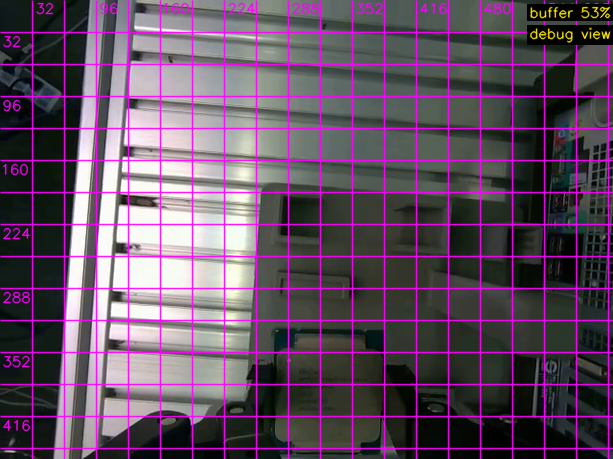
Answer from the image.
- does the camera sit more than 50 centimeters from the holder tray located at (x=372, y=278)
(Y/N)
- N
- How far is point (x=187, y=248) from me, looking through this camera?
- 31.0 centimeters
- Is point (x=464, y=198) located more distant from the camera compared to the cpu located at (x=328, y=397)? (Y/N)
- Y
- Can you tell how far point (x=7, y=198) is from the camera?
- 109.5 centimeters
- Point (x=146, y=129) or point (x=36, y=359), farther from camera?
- point (x=36, y=359)
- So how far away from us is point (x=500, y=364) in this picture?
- 30.9 centimeters
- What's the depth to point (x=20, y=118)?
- 106.2 centimeters
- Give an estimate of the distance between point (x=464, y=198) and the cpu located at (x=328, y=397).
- 22.6 centimeters
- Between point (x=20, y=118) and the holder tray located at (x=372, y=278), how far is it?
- 120.5 centimeters
